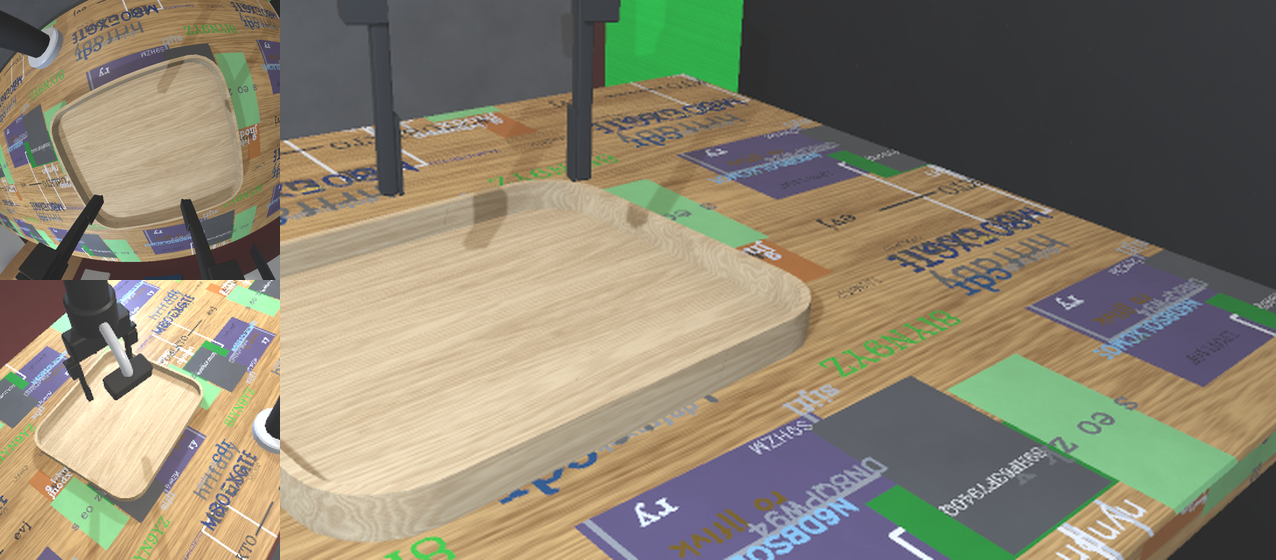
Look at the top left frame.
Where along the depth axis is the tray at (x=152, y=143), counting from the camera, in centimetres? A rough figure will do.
20 cm.

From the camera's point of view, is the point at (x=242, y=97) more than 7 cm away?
Yes.

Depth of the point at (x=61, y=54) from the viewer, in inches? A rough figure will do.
7 in.

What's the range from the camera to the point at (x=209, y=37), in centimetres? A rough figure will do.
15 cm.

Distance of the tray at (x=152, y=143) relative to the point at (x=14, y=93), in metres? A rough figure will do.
0.35 m.

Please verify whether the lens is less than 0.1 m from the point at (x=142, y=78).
No.

